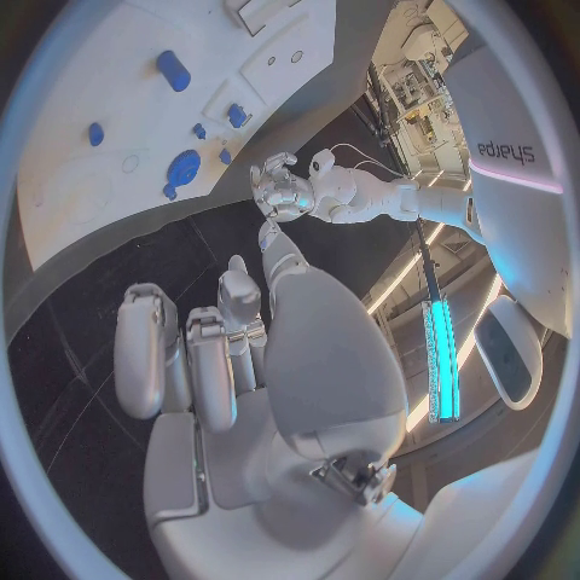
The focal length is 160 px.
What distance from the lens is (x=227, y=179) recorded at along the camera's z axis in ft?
1.35

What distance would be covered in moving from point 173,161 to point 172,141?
36mm

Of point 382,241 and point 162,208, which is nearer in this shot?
point 162,208

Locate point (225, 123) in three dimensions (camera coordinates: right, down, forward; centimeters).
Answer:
(-9.5, -21.4, 20.0)

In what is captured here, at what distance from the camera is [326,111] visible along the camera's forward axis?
422 millimetres

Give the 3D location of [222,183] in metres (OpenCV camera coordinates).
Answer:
(-0.174, -0.242, 0.405)

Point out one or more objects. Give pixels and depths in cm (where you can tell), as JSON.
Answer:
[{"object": "gear", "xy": [183, 168], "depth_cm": 20.0}, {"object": "board", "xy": [73, 204]}]

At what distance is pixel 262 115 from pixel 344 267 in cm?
115.2

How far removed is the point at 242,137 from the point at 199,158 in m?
0.11

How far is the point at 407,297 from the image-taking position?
2771 mm

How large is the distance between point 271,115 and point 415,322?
340.7 centimetres

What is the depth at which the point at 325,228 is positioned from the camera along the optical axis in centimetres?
114.7

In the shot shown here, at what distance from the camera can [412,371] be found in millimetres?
2165

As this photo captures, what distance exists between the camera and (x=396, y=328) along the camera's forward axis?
2.68 metres

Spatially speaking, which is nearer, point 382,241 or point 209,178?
point 209,178

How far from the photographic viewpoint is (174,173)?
195 millimetres

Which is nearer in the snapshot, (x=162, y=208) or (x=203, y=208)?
(x=162, y=208)

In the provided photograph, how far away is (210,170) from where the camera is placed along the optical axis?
0.30 metres
